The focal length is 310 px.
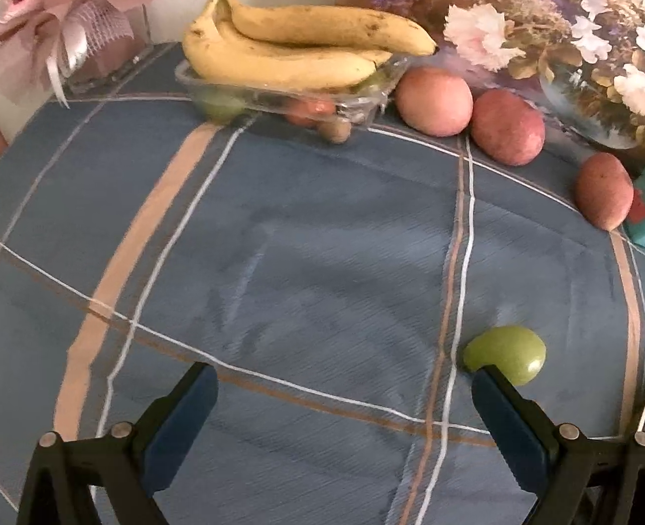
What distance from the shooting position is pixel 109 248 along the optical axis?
0.608ft

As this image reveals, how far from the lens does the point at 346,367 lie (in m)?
0.16

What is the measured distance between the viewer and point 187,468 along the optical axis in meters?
0.13

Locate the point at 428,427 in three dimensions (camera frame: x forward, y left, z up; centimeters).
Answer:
(14.6, -5.8, -9.2)

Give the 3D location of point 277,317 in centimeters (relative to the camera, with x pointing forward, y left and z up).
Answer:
(17.1, 2.6, -3.1)

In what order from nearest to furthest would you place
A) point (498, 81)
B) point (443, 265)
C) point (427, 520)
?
point (427, 520)
point (443, 265)
point (498, 81)

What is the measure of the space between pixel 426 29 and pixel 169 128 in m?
0.26

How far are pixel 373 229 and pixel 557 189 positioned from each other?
0.22 meters

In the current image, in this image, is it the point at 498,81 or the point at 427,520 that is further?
the point at 498,81

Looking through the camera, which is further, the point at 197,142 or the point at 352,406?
the point at 197,142

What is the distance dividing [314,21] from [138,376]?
0.28 meters

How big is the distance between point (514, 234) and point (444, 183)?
7.0 cm

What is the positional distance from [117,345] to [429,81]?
30.4cm

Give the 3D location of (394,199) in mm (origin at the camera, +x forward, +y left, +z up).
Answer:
(213, -51, 46)

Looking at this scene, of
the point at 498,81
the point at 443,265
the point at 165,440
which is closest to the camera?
the point at 165,440

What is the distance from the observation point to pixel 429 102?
0.22m

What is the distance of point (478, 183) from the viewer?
0.23 m

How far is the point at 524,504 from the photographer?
0.389 feet

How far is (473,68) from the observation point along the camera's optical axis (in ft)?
0.78

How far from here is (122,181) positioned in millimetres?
214

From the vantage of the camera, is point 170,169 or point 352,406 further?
point 170,169

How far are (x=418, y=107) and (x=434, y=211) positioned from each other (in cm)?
9.8

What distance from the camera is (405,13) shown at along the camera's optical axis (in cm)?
21.6
